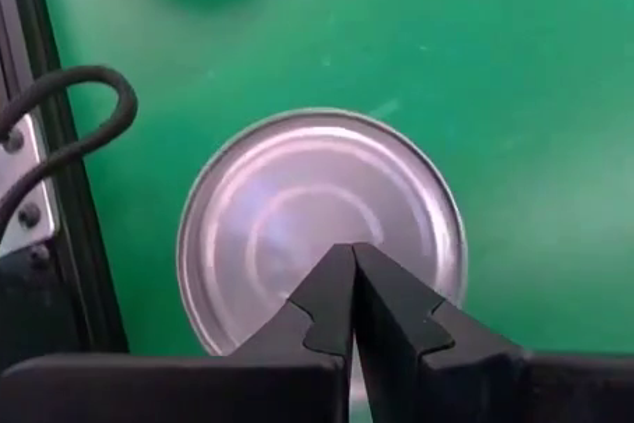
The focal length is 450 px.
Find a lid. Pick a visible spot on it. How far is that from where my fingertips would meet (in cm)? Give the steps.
Where the fingertips would meet: pixel (356, 265), depth ~ 11.0 cm
Lid: pixel (319, 182), depth ~ 13.3 cm
Ahead = object depth - fingertip depth = 13.3 - 11.0 = 2.3 cm
Right of the fingertips ~ -0.9 cm
Down from the fingertips ~ -2.0 cm
Distance = sqrt(ahead**2 + right**2 + down**2) = sqrt(2.3**2 + (-0.9)**2 + (-2.0)**2) = 3.2 cm
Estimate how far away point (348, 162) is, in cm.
13.2
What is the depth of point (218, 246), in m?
0.14
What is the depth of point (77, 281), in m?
0.17
